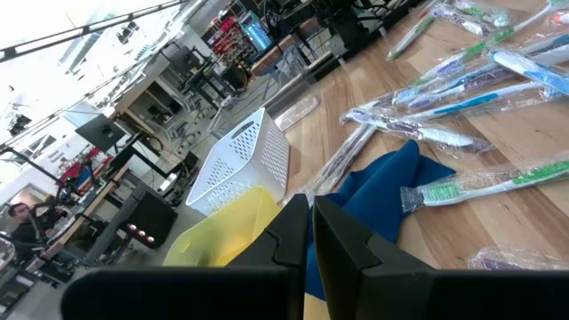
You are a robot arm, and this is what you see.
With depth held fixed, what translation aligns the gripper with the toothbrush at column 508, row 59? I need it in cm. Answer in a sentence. Getting the TCP in line with the toothbrush at column 508, row 59 takes 21.7 cm right and 5.6 cm up.
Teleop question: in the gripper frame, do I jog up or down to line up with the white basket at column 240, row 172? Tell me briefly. It's down.
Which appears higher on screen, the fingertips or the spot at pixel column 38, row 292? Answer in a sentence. In the picture, the fingertips appear higher than the spot at pixel column 38, row 292.
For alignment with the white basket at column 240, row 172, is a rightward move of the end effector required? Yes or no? No
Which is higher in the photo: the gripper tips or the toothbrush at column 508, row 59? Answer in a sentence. In the photo, the toothbrush at column 508, row 59 appears higher than the gripper tips.
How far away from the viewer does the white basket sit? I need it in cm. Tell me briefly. The white basket sits 41.8 cm from the camera.
